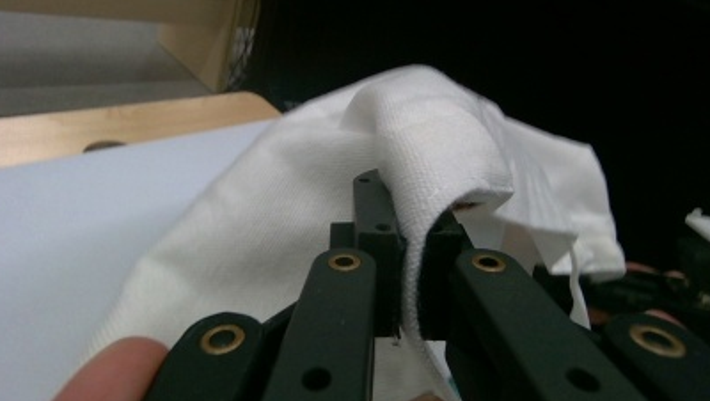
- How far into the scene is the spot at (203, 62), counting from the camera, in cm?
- I'd estimate 184.3 centimetres.
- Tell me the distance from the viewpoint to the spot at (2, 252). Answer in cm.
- Somewhere near 25.6 centimetres.
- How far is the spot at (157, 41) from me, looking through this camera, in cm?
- 202.6 centimetres or so.
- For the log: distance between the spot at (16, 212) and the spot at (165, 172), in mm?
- 114 millimetres or so.
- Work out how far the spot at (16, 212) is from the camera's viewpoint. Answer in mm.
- I'd say 281 millimetres.
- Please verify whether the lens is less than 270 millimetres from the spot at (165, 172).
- no
